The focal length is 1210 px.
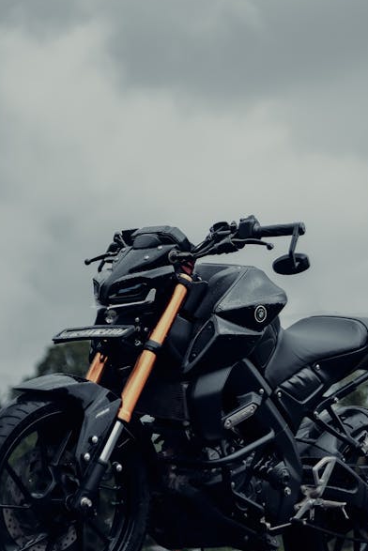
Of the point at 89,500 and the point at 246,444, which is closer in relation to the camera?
the point at 89,500

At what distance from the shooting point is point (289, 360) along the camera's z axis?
6.63 metres

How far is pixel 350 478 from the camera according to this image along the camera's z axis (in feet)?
22.2

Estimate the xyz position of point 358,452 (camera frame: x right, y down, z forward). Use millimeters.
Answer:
(997, 1014, 7037)

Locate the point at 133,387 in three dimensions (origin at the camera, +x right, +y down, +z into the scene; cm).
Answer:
(-23, 51, 559)

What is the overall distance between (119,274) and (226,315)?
0.62 meters

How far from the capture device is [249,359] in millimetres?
6384

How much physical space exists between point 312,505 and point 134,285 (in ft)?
5.08

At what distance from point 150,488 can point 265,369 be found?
0.99m

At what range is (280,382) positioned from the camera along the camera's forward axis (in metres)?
6.55

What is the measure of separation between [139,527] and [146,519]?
2.2 inches

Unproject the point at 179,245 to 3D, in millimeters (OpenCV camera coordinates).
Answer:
(-21, -149, 6065)

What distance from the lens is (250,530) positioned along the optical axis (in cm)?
615

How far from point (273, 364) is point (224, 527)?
95cm

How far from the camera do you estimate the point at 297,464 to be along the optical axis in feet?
20.9

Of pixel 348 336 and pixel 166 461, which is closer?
pixel 166 461

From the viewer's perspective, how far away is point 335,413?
6938 millimetres

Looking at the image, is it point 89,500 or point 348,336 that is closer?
point 89,500

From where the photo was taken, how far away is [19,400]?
5370 millimetres

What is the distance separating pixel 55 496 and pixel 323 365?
2007mm

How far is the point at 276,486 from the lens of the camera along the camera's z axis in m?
6.21
